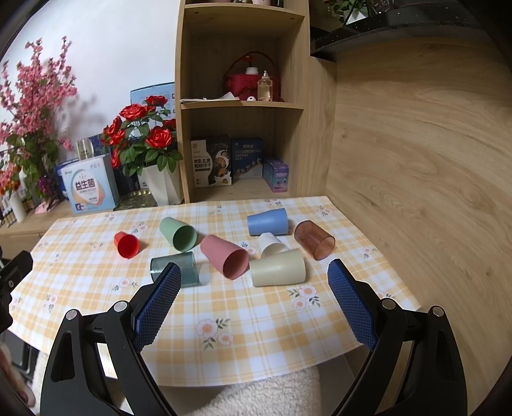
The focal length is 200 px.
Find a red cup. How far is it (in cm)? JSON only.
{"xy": [126, 245], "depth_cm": 44.1}
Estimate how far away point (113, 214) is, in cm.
62.6
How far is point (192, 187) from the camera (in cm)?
80.8
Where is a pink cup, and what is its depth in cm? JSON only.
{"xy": [225, 256], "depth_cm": 37.8}
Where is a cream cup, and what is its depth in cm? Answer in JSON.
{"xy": [277, 268], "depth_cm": 36.8}
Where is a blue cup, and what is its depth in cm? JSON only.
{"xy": [268, 221], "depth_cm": 51.6}
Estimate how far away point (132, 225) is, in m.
0.577
